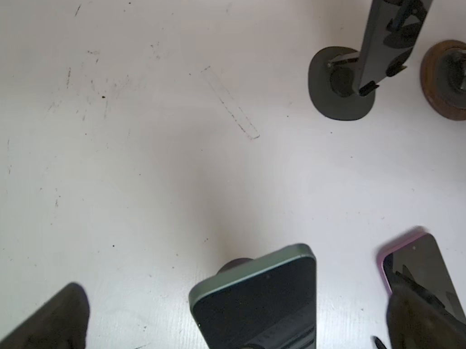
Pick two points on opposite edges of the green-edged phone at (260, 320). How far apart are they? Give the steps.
True size ≈ 6.9 cm
Edges: (209, 348), (316, 291)
Apparent size = sqrt((316 - 209)^2 + (348 - 291)^2) = 121 px
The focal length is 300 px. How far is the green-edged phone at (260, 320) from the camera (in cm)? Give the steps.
Distance from the camera = focal length * true size / apparent size = 300 * 6.9 / 121 = 17.1 cm
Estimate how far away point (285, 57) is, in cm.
34.0
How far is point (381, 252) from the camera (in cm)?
32.5
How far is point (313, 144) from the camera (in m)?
0.331
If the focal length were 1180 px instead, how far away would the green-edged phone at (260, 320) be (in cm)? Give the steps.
Distance from the camera = focal length * true size / apparent size = 1180 * 6.9 / 121 = 67.3 cm
